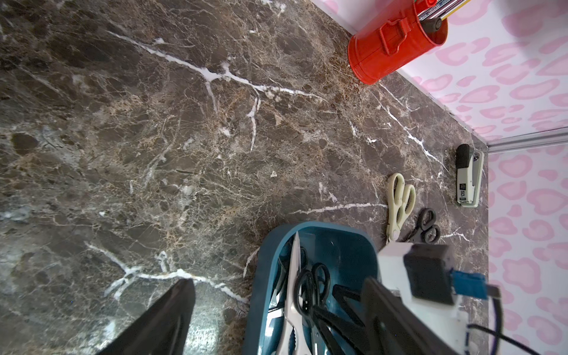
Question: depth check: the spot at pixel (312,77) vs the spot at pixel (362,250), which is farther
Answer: the spot at pixel (312,77)

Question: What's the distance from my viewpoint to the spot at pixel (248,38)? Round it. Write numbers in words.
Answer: twenty-eight centimetres

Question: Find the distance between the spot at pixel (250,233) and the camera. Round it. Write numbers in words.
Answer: twenty-five centimetres

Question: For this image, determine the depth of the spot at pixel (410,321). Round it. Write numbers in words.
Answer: seven centimetres

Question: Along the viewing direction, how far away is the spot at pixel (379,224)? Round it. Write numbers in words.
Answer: thirty-seven centimetres

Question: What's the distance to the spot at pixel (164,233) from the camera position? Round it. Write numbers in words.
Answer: twenty-one centimetres

